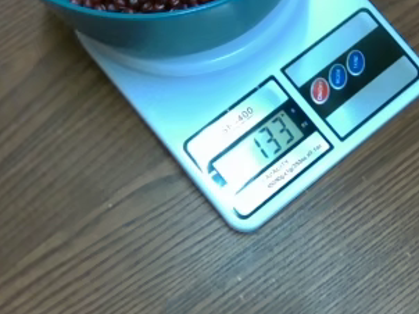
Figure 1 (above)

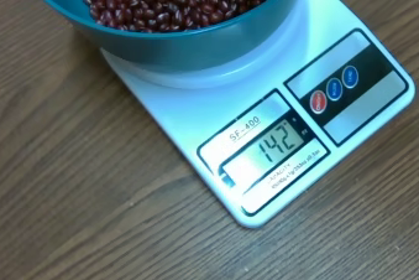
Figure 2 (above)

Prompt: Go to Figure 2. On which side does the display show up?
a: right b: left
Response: a: right

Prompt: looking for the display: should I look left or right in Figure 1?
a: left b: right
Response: b: right

